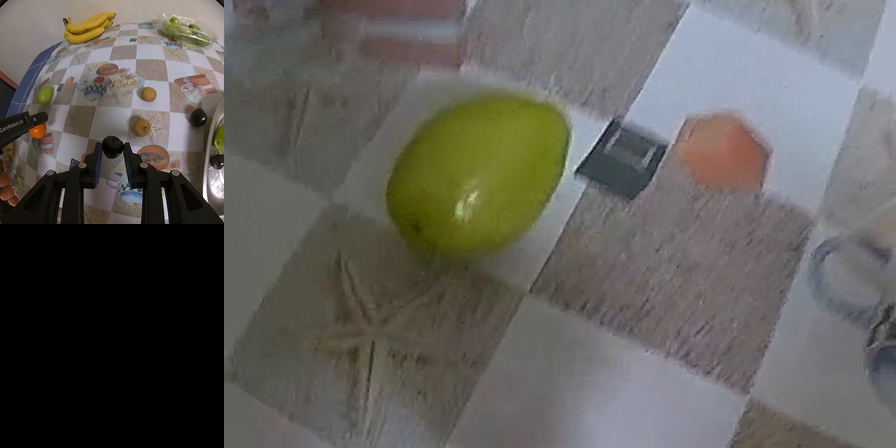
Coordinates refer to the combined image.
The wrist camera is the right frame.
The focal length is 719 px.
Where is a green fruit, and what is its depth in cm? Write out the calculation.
Pixel: (480, 188)
Edges: (397, 154), (553, 196)
Size in pixels = √((553 − 397)² + (196 − 154)²) = 162 px
Physical size ≈ 4.1 cm
Depth = focal length × physical size ÷ size in pixels = 719 × 4.1 ÷ 162 = 18.2 cm
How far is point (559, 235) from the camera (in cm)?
20.3
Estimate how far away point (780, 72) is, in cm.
23.3
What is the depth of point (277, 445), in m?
0.172
